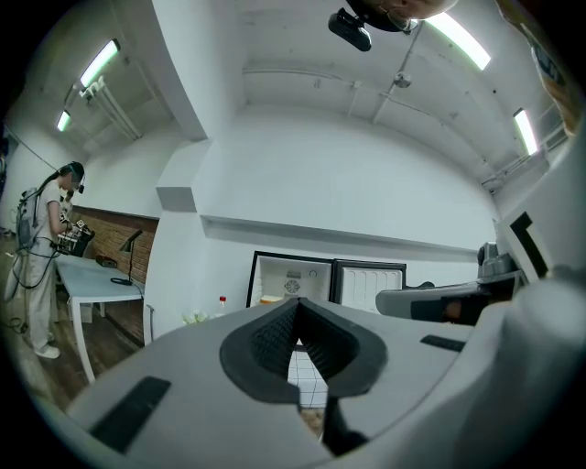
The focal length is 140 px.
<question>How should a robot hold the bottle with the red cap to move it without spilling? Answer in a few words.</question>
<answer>Grip its body, keep it upright</answer>
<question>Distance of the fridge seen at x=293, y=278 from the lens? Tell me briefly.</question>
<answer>The fridge seen at x=293, y=278 sits 83.3 centimeters from the camera.</answer>
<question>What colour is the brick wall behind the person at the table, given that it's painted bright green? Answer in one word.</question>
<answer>Brown</answer>
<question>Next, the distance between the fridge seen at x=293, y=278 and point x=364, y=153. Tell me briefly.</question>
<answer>The vector from the fridge seen at x=293, y=278 to point x=364, y=153 has a length of 134.2 centimeters.</answer>
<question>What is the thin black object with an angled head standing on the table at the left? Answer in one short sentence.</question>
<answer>It looks like a desk lamp.</answer>
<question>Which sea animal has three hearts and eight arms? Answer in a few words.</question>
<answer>The octopus</answer>
